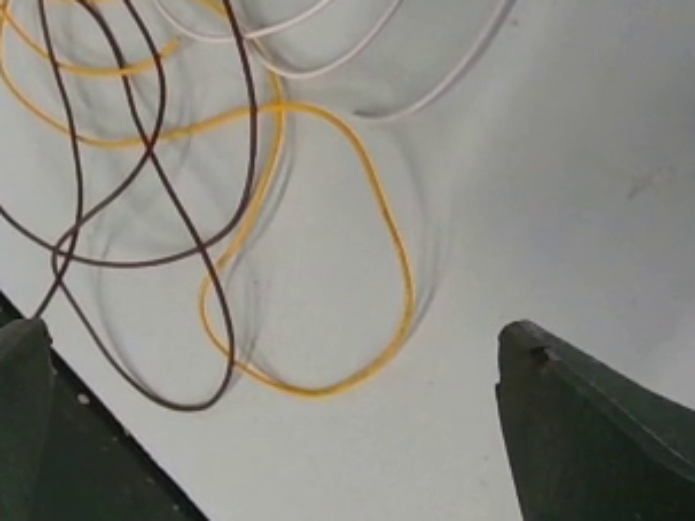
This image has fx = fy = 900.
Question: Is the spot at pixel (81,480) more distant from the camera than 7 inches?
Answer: yes

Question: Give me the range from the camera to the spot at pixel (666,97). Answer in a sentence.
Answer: It's roughly 8 inches from the lens.

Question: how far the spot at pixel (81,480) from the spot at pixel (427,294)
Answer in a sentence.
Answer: It's about 7 inches.

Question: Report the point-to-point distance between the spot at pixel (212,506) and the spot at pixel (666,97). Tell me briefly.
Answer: Roughly 8 inches.

